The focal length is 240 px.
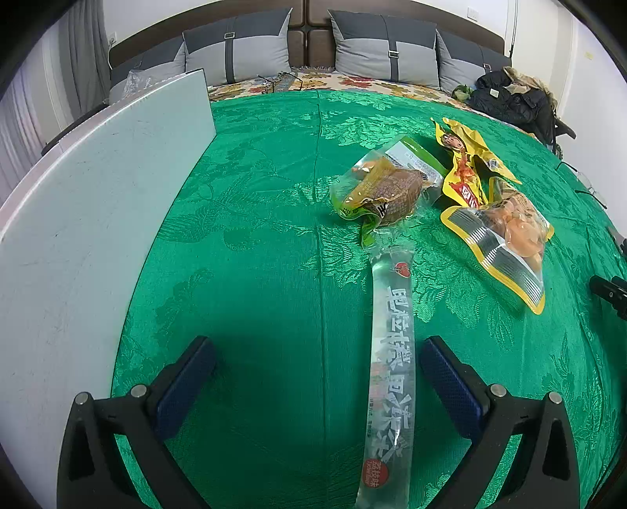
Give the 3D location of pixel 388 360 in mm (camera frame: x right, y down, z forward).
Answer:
(33, 43, 103)

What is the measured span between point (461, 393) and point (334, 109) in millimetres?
378

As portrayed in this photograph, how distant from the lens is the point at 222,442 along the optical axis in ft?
0.27

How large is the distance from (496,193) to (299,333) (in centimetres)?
21.4

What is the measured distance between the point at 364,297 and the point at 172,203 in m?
0.18

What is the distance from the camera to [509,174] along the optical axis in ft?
0.65

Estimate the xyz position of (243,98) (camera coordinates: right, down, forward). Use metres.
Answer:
(-0.145, -0.342, 0.382)

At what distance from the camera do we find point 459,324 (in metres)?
0.12

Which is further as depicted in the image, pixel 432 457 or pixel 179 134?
pixel 179 134

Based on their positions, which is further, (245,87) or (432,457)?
(245,87)

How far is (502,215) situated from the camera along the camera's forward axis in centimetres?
12.9

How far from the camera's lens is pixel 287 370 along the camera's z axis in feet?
0.35

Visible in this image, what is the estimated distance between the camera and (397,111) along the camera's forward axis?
32.9cm

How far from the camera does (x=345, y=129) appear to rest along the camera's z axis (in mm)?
263

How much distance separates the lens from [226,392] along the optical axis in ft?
0.32

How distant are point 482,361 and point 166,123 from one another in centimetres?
28.5

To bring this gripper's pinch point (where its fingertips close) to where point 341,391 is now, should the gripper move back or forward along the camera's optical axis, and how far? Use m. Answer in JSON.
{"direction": "back", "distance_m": 0.031}

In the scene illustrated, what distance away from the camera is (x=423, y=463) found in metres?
0.07

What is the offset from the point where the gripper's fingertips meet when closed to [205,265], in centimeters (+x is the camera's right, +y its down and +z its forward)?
(-6.9, -3.7, 1.1)

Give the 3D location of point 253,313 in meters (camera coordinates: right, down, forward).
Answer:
(-0.033, 0.024, 0.123)

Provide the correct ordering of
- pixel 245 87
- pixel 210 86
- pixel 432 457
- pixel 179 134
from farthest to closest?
pixel 210 86 → pixel 245 87 → pixel 179 134 → pixel 432 457

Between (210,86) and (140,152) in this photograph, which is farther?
(210,86)

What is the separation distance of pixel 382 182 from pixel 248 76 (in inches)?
44.73

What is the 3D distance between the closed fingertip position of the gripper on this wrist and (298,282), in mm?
29

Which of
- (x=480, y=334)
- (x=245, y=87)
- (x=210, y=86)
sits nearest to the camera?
(x=480, y=334)

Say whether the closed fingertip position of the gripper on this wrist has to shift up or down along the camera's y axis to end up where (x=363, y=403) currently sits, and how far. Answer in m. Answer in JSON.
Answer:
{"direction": "down", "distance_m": 0.026}

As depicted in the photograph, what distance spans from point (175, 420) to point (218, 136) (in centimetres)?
31.6
